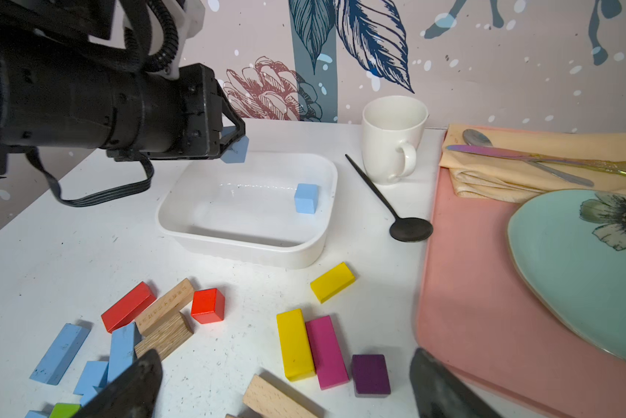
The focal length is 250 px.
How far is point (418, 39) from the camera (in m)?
0.409
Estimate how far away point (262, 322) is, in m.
0.298
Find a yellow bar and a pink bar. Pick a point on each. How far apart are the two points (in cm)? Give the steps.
Yellow bar: at (299, 367), depth ≈ 23.7 cm
Pink bar: at (331, 370), depth ≈ 24.2 cm
Difference in the image plane ≈ 3.2 cm
Depth difference = 24.2 − 23.7 = 0.5 cm
Total distance = √(difference in the image plane² + depth difference²) = √(3.2² + 0.5²) = 3.2 cm
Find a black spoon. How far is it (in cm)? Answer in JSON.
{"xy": [410, 228], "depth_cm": 31.9}
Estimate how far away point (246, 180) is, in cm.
44.5
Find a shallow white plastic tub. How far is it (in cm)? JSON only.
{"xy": [227, 211], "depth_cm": 41.6}
